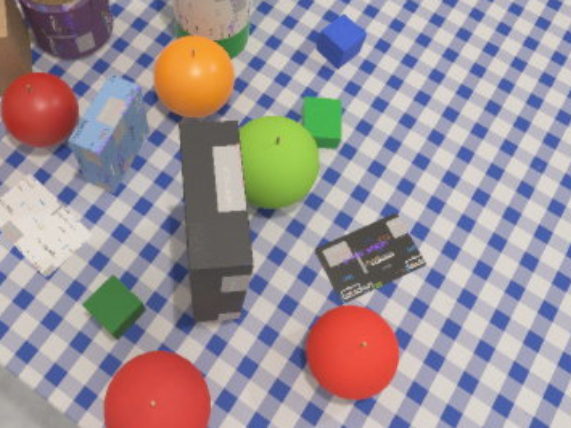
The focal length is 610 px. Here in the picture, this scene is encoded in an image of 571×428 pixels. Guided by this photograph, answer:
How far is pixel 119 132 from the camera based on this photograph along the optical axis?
19.42 inches

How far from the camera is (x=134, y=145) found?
1.789ft

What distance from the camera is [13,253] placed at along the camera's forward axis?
0.520 meters

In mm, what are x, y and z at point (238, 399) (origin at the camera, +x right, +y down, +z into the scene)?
(-39, 150, 505)

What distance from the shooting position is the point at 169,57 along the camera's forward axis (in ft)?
1.740

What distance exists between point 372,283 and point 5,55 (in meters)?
0.379

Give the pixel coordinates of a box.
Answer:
(216, 219)

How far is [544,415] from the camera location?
0.532 metres

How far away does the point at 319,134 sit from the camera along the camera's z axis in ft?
1.869

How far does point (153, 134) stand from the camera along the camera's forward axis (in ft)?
1.883

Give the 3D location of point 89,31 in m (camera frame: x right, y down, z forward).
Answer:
(-0.186, -0.173, 0.558)

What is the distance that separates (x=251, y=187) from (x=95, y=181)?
145 mm

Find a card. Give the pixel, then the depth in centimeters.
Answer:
[37,224], 53.0 centimeters

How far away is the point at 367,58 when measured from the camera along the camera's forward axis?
630mm
